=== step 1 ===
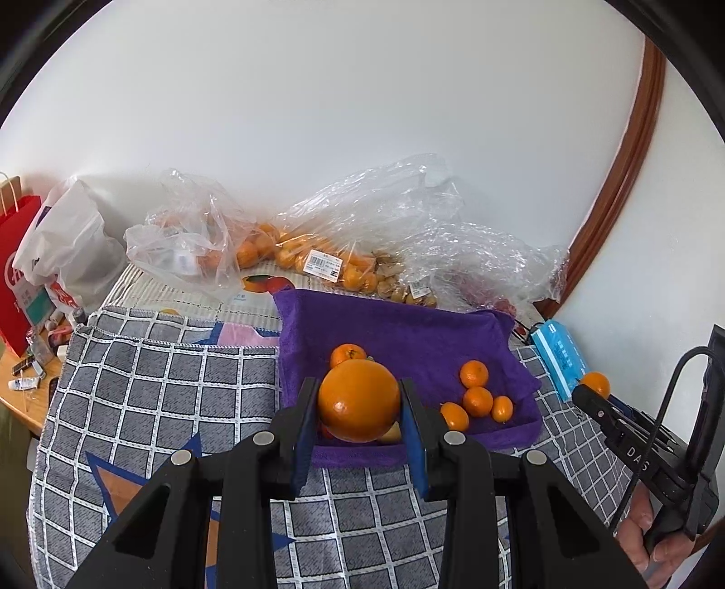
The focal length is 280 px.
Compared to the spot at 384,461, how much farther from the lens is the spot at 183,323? 0.054 metres
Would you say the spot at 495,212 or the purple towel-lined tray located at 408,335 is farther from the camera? The spot at 495,212
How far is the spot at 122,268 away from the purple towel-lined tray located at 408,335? 0.460 metres
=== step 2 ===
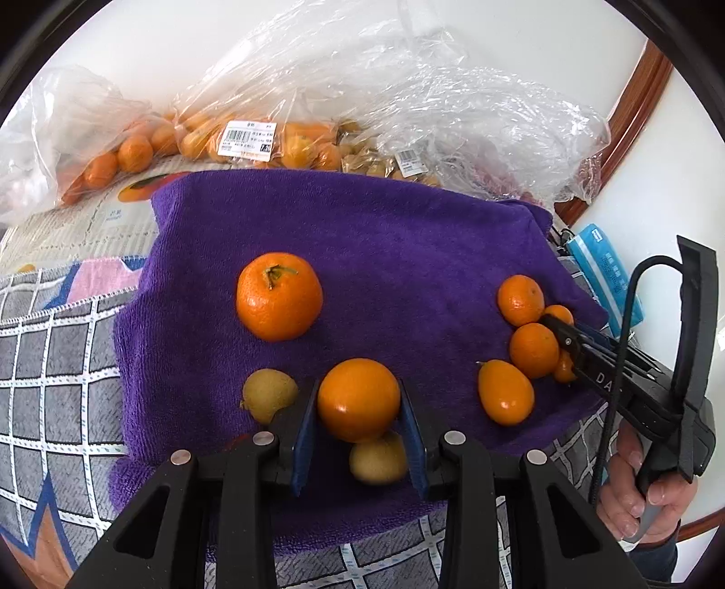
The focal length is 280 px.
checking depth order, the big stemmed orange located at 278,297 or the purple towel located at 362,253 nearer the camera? The big stemmed orange
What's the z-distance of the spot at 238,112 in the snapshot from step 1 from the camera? 0.315 metres
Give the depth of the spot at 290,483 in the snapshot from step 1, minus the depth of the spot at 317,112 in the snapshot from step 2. -0.157 metres
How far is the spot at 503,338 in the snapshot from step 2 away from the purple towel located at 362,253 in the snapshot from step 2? 0.119 metres
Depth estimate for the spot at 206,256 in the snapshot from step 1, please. 0.324 metres
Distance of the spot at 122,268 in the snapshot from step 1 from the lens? 0.316 metres
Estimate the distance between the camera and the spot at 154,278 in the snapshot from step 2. 0.100 metres
